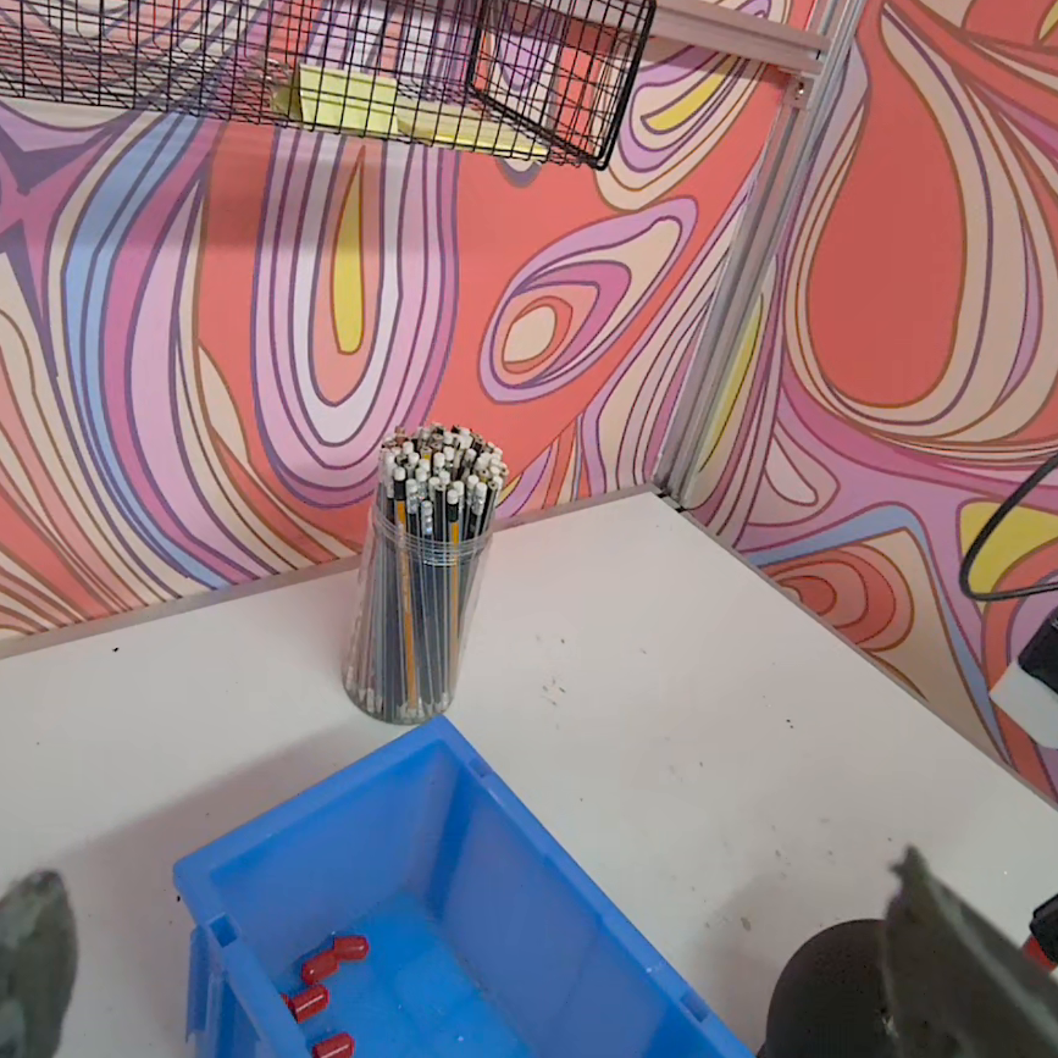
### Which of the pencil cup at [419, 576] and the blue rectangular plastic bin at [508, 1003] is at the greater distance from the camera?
My answer is the pencil cup.

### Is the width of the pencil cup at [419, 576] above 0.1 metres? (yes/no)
no

